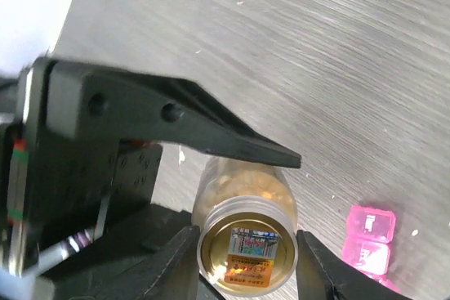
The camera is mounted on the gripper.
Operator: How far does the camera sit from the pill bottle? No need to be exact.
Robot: 134 millimetres
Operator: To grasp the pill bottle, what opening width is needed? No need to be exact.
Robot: 38 millimetres
